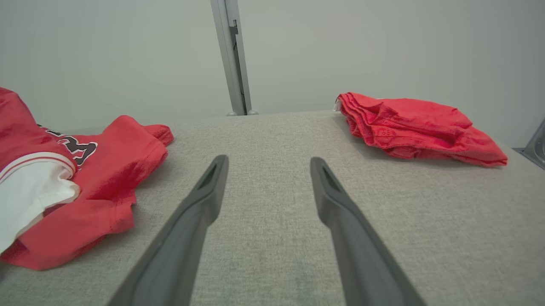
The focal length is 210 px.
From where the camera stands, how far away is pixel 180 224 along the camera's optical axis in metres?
0.067

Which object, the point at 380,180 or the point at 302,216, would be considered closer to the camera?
the point at 302,216

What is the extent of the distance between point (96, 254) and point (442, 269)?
268mm

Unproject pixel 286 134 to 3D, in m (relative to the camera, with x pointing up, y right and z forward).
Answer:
(0.023, 0.024, 0.303)

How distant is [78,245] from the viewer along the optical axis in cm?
15.4

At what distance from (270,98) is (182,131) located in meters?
0.355

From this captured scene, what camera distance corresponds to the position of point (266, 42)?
55.2cm

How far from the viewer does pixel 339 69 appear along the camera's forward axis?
0.583 m

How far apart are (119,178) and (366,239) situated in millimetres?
221

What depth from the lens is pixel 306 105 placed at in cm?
64.9

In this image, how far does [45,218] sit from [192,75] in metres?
0.526

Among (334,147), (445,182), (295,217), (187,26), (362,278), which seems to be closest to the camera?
(362,278)

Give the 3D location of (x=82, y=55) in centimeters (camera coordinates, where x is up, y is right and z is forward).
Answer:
(27.4, -54.7, 58.3)

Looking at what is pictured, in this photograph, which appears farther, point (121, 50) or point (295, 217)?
point (121, 50)

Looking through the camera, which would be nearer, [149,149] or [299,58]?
[149,149]

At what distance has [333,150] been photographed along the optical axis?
0.259 meters

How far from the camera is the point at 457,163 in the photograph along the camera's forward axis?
22.7 cm

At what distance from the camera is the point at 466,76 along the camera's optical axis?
574mm

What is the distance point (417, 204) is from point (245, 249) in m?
0.158

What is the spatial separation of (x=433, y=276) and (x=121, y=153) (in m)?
0.299

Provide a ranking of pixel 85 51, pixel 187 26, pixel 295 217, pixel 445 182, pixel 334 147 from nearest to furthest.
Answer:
pixel 295 217, pixel 445 182, pixel 334 147, pixel 187 26, pixel 85 51

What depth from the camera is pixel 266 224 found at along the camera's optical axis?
0.179 metres

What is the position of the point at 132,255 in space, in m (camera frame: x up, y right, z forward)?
(-0.086, -0.112, 0.164)
